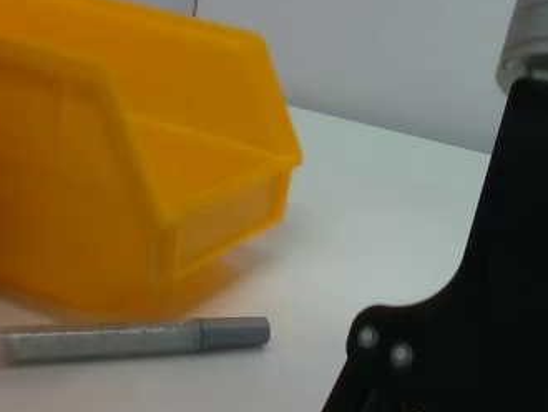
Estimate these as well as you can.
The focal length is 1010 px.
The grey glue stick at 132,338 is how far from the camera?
17.1 in

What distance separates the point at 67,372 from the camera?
16.5 in

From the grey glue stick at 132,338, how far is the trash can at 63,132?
3.6 in

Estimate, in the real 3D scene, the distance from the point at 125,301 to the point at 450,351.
10.2 in

